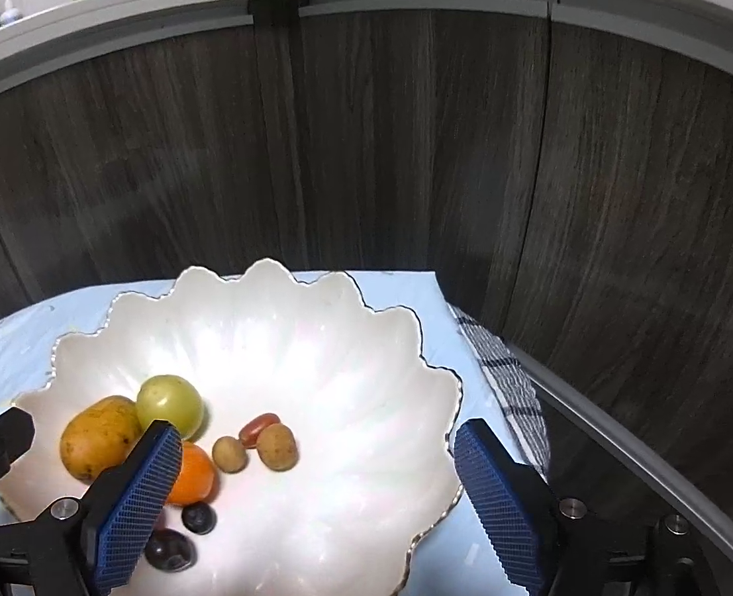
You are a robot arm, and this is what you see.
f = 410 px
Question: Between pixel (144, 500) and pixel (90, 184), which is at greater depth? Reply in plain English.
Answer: Pixel (90, 184) is the more distant one.

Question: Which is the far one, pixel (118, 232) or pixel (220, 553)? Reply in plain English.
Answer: Pixel (118, 232) is the farther one.

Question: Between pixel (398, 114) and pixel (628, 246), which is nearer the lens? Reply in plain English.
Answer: Pixel (628, 246) sits closer.

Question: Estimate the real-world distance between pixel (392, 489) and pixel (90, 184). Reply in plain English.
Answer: Straight line: 47.7 cm.

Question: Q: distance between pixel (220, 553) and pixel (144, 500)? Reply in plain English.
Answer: Estimated: 15.4 cm.

